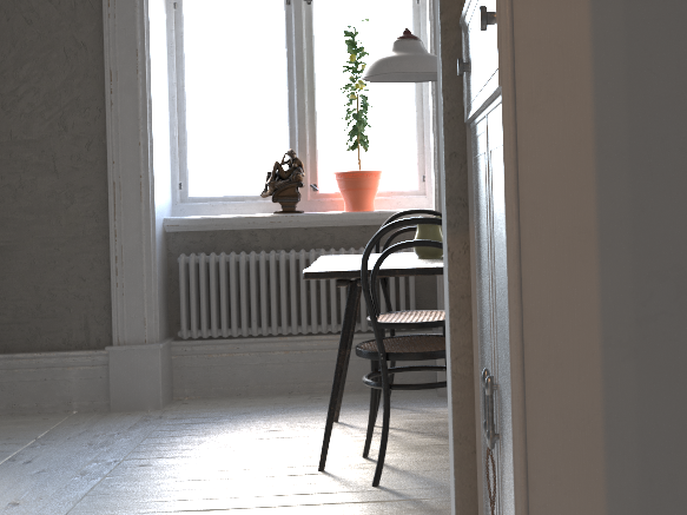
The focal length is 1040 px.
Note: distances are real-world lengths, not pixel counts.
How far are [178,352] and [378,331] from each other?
200 cm

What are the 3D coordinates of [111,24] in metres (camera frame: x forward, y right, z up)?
(5.10, -1.10, 1.12)

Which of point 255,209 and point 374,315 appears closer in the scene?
point 374,315

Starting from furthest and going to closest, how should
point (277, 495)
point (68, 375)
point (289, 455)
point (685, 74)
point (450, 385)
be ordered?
point (68, 375) → point (289, 455) → point (277, 495) → point (450, 385) → point (685, 74)

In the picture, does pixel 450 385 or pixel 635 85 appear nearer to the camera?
pixel 635 85

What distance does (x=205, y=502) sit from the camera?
3590 millimetres

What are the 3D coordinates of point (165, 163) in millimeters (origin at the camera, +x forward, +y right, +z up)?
(5398, -890, 480)

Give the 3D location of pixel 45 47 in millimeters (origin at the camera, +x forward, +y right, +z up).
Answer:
(5148, -1416, 1008)

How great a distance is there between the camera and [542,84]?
42.0 inches

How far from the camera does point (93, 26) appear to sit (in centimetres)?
513

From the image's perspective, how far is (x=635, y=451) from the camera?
1085 mm

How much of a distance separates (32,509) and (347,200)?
89.0 inches

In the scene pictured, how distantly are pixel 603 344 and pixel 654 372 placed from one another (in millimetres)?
62

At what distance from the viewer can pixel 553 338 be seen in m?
1.08

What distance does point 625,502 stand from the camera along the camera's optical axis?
1090 mm

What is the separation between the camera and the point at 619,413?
1084 mm

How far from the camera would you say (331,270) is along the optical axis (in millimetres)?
3809

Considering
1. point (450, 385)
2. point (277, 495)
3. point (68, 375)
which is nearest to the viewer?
point (450, 385)

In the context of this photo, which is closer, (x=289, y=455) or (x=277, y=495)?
(x=277, y=495)

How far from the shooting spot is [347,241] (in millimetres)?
5343

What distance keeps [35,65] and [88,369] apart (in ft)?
4.83

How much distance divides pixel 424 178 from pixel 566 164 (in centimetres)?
441

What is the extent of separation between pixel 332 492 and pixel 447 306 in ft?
6.42
